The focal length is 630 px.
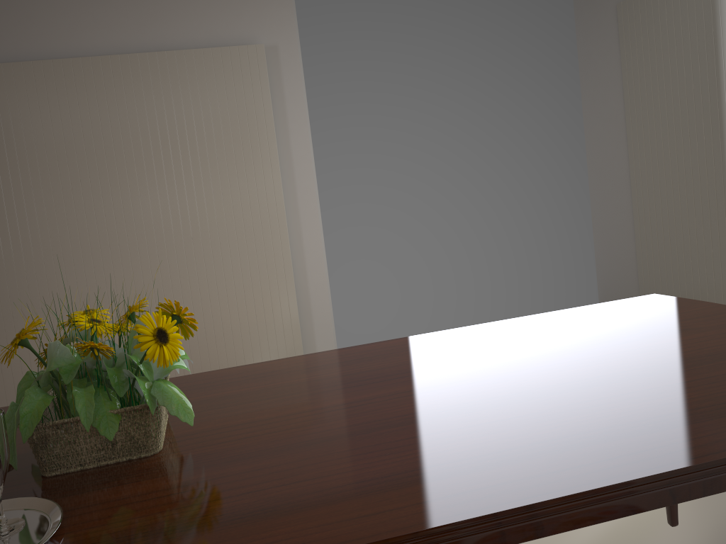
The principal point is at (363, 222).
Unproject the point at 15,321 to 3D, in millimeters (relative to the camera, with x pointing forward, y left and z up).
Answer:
(3503, 1940, -560)

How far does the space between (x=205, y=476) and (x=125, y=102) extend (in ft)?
10.2

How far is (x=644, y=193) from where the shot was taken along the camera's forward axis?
3699mm

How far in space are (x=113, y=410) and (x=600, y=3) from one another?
386 cm

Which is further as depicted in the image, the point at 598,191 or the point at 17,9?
the point at 598,191

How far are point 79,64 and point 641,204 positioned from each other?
335cm

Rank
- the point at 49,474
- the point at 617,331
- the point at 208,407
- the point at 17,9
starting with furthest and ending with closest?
the point at 17,9
the point at 617,331
the point at 208,407
the point at 49,474

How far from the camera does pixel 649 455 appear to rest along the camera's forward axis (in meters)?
0.77

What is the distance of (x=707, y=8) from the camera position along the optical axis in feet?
10.0

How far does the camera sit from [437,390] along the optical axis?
1.07 metres

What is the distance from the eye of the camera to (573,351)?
119cm

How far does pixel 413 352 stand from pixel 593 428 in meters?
0.49

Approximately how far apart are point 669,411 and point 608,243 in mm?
3467

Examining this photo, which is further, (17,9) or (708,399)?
(17,9)

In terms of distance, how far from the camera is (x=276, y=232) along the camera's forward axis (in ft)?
12.4

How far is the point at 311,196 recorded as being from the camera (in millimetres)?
3875

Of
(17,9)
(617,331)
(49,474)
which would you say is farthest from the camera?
(17,9)

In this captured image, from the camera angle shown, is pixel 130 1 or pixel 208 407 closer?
pixel 208 407

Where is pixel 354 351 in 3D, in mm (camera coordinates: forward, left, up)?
(1358, 18, -281)

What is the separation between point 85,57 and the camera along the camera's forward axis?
3.50 m

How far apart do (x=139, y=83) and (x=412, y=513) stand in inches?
132

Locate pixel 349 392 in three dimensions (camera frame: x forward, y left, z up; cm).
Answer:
(111, 2, -30)

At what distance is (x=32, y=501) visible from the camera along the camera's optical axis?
0.83 m
